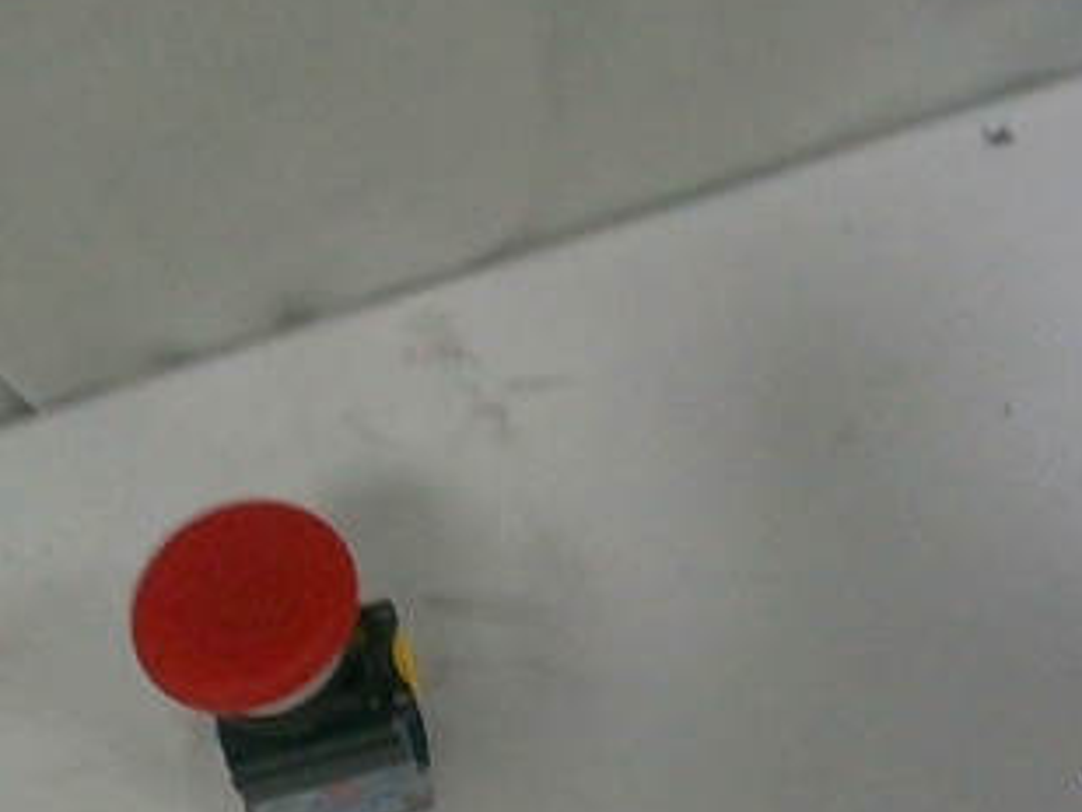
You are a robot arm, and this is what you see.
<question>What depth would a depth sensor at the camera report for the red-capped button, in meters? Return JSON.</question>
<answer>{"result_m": 0.226}</answer>
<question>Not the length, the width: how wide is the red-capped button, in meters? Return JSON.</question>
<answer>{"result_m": 0.037}</answer>
